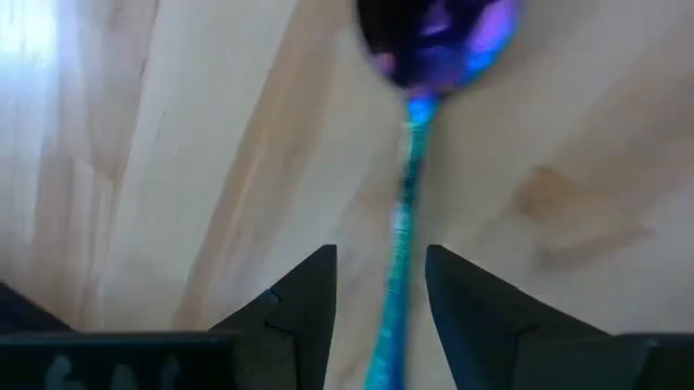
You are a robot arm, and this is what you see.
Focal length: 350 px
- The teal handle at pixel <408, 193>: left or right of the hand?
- right
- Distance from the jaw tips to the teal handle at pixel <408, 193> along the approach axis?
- 1.9 centimetres
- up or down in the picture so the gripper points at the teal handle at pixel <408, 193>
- up
